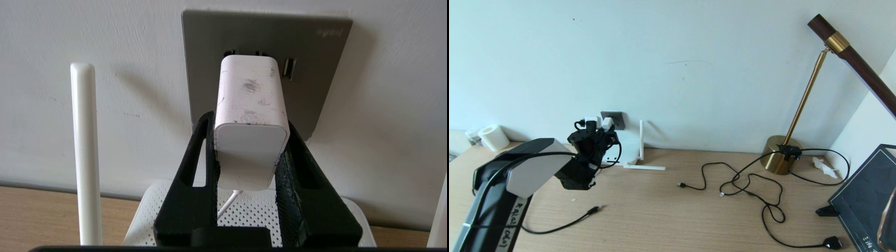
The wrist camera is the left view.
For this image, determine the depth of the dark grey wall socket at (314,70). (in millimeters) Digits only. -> 121
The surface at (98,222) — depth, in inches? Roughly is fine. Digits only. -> 6
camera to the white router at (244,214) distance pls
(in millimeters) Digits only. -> 195
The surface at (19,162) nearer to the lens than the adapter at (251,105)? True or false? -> False.
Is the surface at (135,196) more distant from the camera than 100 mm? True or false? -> True.
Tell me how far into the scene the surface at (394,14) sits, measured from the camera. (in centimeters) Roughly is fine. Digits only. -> 11
